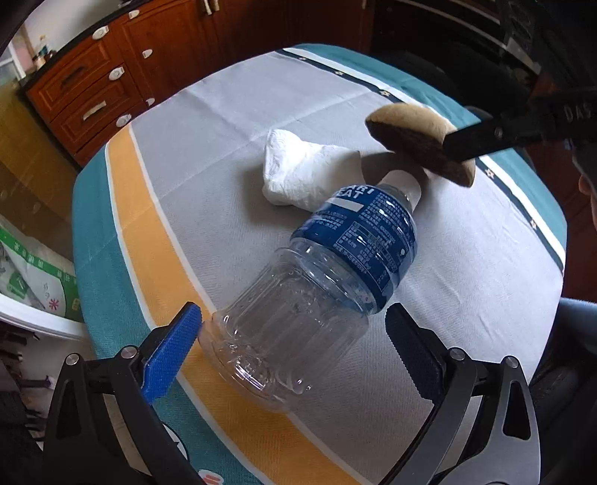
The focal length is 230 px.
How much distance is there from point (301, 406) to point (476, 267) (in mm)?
177

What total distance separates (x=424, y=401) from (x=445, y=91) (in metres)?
0.865

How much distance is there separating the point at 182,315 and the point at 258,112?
0.246 metres

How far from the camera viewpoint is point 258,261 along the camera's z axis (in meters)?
0.167

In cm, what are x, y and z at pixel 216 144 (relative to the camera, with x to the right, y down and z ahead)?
(-8.3, -10.6, 22.5)

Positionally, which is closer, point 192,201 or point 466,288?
point 466,288

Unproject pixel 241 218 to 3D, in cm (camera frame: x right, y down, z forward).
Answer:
(-4.1, -1.9, 18.3)

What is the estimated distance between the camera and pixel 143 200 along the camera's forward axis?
7.93 inches

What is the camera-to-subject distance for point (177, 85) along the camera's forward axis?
0.769m

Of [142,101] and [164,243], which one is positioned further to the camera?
[142,101]

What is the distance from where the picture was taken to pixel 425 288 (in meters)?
0.149

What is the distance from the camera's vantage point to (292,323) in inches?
4.16

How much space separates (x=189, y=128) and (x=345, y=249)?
10.15 inches

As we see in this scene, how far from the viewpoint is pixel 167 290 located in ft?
0.526

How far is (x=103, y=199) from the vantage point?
8.27 inches

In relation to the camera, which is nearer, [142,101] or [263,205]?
[263,205]

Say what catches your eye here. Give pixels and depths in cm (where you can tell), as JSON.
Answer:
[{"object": "striped tablecloth", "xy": [239, 123], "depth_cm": 23.9}, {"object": "empty clear plastic bottle", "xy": [321, 276]}, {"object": "crumpled white tissue", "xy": [299, 172], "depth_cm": 17.2}]

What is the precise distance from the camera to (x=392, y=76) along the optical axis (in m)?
0.290
